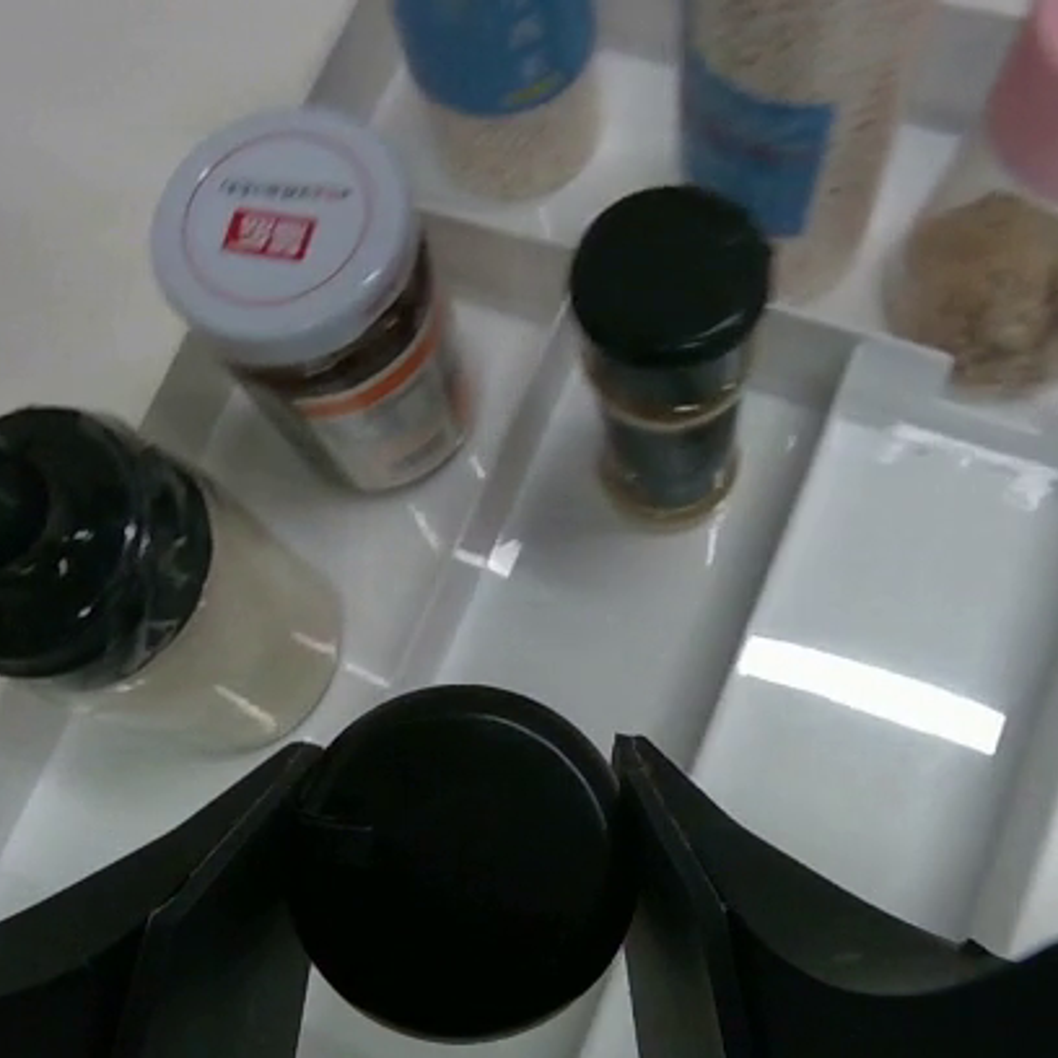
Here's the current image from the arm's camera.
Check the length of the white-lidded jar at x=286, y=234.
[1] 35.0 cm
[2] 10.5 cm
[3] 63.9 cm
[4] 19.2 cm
[2]
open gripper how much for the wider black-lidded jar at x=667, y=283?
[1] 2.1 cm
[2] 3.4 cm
[2]
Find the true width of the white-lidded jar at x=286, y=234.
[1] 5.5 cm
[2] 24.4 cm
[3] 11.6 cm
[1]
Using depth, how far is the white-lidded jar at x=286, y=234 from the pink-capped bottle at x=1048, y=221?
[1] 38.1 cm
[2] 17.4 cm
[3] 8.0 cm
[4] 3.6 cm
[2]
